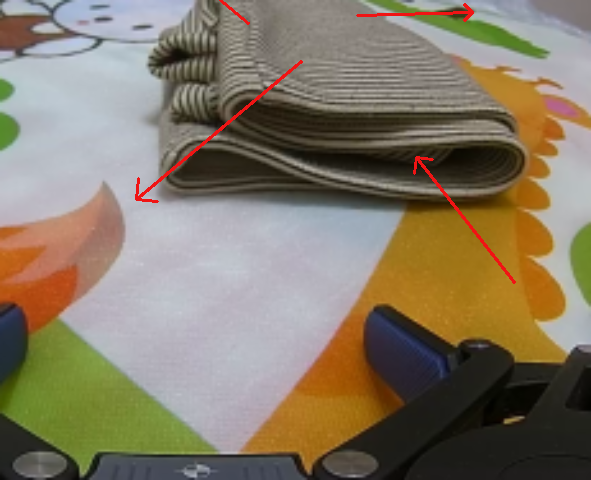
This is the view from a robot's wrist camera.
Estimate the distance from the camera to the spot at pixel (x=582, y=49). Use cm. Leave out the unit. 66.6
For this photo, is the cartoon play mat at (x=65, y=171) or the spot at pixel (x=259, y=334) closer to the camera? spot at pixel (x=259, y=334)
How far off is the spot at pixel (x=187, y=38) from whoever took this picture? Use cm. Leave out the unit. 22.1
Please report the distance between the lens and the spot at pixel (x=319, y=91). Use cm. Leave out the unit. 20.6
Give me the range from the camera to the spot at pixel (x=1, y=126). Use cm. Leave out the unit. 22.5
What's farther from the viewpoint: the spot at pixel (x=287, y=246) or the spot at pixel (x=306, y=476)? spot at pixel (x=287, y=246)
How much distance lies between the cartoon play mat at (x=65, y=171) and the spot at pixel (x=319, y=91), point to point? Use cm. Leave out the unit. 11.1
